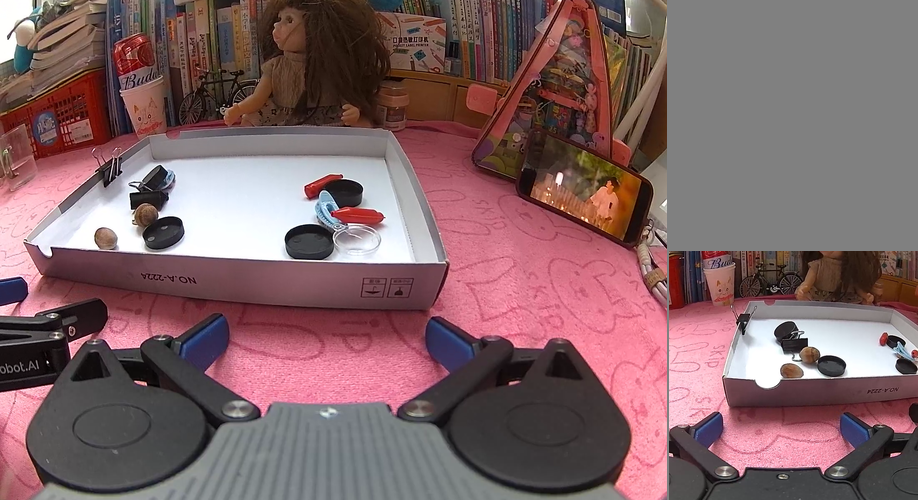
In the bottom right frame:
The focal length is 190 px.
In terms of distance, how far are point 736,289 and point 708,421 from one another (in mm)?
454

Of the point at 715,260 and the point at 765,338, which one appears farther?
the point at 715,260

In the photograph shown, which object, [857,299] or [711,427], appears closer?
[711,427]

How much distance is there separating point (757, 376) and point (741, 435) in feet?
0.242

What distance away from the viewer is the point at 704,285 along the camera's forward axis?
0.431 meters

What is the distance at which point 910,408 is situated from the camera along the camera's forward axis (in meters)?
0.172

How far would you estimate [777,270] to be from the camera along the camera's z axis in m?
0.462

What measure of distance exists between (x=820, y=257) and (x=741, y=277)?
220 millimetres

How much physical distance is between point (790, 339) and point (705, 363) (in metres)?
0.114

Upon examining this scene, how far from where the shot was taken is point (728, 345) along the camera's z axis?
267mm

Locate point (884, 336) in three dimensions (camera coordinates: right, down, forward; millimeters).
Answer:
(153, -64, 294)

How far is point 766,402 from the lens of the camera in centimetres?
17.1

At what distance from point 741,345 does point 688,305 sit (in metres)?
0.331

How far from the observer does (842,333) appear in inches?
12.26

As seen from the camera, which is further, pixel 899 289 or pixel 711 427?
pixel 899 289

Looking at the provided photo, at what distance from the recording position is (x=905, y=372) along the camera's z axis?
0.749 feet

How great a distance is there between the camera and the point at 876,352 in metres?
0.270

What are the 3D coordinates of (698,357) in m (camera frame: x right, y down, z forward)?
(-0.130, -0.024, 0.240)

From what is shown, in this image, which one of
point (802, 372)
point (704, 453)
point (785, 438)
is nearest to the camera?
point (704, 453)

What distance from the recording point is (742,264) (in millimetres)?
444

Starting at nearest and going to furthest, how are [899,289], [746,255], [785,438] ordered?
[785,438] → [746,255] → [899,289]

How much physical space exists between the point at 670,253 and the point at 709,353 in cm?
33.6

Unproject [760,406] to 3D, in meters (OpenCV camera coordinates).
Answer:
(-0.030, 0.029, 0.175)
